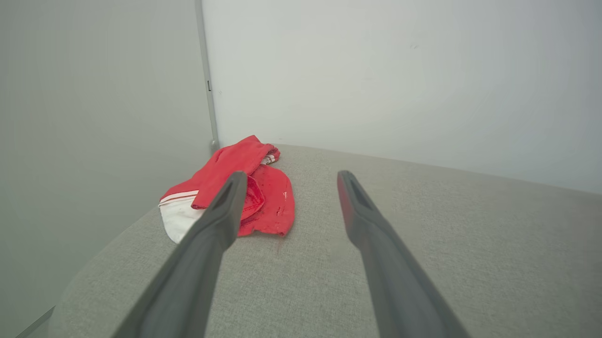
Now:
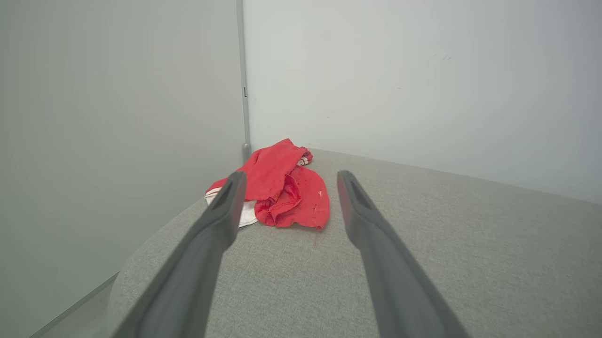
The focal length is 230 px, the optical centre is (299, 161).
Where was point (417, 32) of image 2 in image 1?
[384, 19]
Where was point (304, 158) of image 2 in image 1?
[271, 156]
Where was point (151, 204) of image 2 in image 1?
[106, 214]
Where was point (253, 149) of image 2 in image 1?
[220, 147]
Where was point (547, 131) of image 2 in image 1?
[510, 118]
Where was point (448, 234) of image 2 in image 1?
[417, 231]
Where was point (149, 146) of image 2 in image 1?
[98, 150]
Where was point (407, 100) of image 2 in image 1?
[375, 91]
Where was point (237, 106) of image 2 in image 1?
[200, 101]
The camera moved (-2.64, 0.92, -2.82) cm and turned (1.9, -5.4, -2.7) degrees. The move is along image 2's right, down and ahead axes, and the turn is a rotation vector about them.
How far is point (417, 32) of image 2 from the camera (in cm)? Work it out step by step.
Match in image 1: (384, 19)
Lens distortion: small
Without the rotation = (384, 19) rotated by (-1.9, 5.4, 2.7) degrees = (414, 28)
Parallax in y = 28 - 32 = -4 px, too small to triangulate
Depth by eye: about 62.0 cm
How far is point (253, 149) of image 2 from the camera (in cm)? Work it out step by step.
Match in image 1: (220, 147)
Lens distortion: small
Without the rotation = (220, 147) rotated by (-1.9, 5.4, 2.7) degrees = (244, 152)
Parallax in x = 244 - 253 = -9 px, too small to triangulate
Depth by eye: about 100.6 cm
